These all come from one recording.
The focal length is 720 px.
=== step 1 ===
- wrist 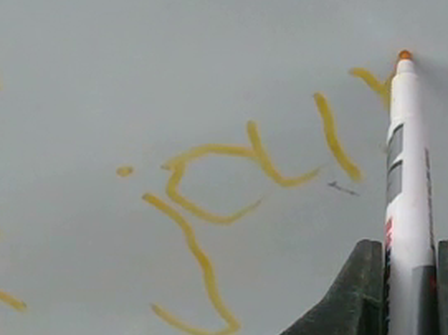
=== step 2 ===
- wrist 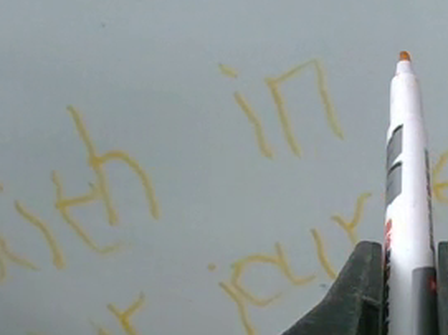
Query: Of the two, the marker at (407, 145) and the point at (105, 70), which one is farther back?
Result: The point at (105, 70), it's more distant.
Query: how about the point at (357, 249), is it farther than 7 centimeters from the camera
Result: yes
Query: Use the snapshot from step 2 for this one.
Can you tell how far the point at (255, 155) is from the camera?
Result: It's roughly 37.3 centimeters from the lens.
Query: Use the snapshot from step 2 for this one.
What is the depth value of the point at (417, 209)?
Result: About 14.5 centimeters.
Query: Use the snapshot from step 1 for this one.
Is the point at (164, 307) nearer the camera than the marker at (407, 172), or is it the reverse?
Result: The marker at (407, 172) is closer to the camera.
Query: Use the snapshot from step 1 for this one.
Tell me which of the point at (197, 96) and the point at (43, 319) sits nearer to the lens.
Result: It looks like the point at (197, 96) is nearer.
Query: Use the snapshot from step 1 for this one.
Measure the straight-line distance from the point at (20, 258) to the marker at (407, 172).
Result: 12.8 centimeters
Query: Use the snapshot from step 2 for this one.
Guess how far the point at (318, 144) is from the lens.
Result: The camera is 36.5 centimeters from the point at (318, 144).
